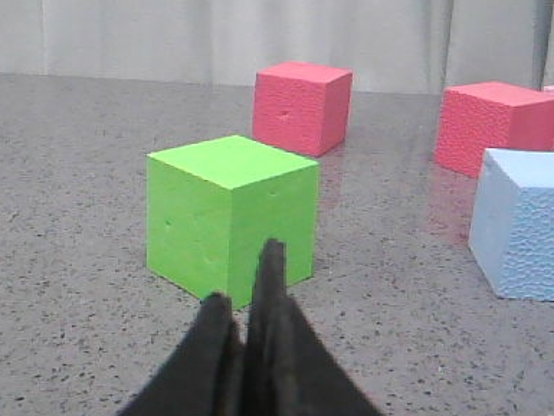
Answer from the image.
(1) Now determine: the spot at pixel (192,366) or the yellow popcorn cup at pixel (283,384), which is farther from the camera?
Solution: I'd need a view that shows the yellow popcorn cup, and this one doesn't.
(2) the depth at the spot at pixel (343,395)?
Solution: 8.8 centimetres
(3) Point to a lime-green foam cube.
Solution: (232,218)
